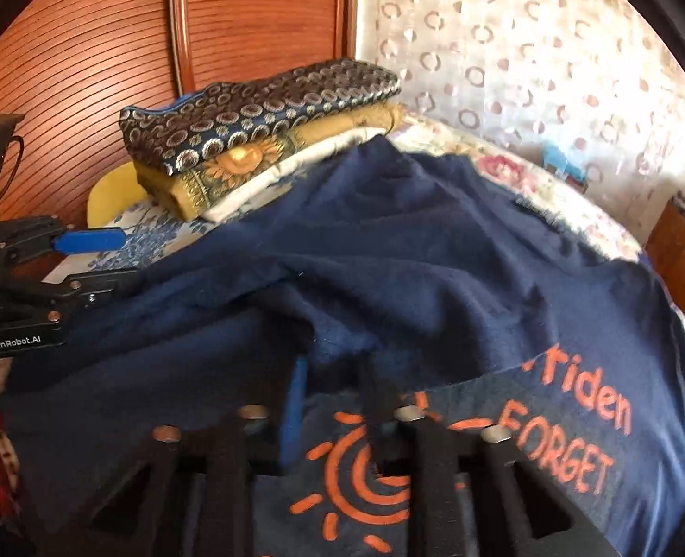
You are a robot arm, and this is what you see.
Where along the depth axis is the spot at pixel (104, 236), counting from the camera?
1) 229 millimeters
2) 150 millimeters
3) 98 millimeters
2
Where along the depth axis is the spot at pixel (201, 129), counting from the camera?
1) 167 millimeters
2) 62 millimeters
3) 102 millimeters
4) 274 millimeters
1
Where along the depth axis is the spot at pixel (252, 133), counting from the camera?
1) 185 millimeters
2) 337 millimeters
1
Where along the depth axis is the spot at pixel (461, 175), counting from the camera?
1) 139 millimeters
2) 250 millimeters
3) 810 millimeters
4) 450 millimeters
2
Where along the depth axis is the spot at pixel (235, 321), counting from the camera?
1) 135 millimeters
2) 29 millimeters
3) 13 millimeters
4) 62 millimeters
1
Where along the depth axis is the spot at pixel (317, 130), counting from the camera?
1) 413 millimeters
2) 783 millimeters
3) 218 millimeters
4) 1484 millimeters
3
